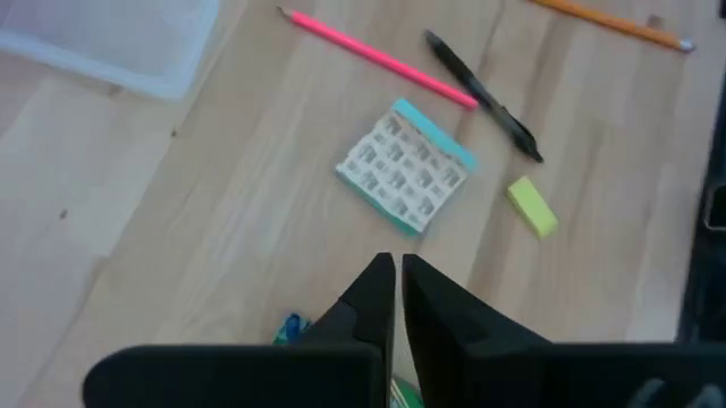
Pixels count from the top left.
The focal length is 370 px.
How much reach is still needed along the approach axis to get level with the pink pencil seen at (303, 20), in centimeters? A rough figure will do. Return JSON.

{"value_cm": 21}

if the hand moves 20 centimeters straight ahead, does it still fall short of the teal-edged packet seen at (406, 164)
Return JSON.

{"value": false}

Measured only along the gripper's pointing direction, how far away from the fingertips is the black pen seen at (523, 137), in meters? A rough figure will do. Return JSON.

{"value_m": 0.19}

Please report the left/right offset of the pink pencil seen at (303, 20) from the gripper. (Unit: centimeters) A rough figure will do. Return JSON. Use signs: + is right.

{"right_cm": -6}

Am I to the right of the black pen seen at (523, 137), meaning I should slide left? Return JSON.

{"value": false}

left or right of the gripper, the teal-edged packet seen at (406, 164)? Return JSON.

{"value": "right"}

